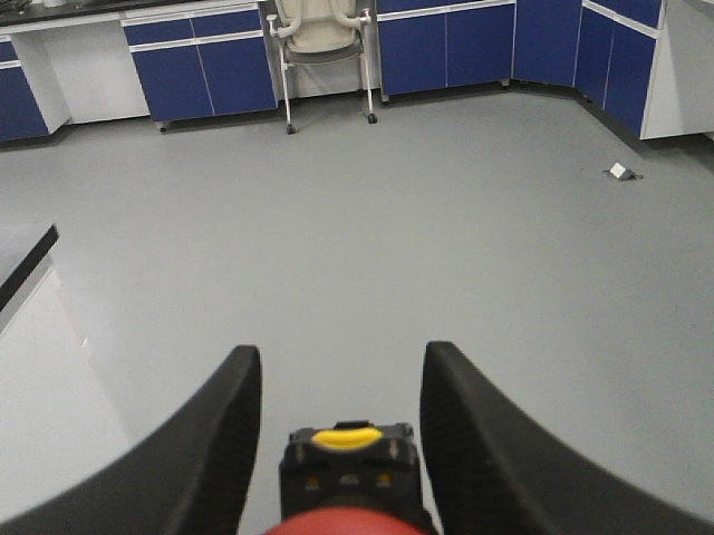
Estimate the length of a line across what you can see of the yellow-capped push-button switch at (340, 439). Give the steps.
Physical span ≈ 1.6 cm
Edge pixels: (313, 441), (380, 437)
Span in the image = √((380 − 313)² + (441 − 437)²) = 67 px
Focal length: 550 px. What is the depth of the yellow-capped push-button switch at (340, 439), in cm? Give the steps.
Depth = focal length × physical span / span in the image = 550 × 1.6 / 67 = 13.1 cm
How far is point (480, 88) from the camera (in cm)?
347.0
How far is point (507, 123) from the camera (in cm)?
292.6
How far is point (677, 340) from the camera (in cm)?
150.2
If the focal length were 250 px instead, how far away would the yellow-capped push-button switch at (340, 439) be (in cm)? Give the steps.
Depth = focal length × physical span / span in the image = 250 × 1.6 / 67 = 6.0 cm
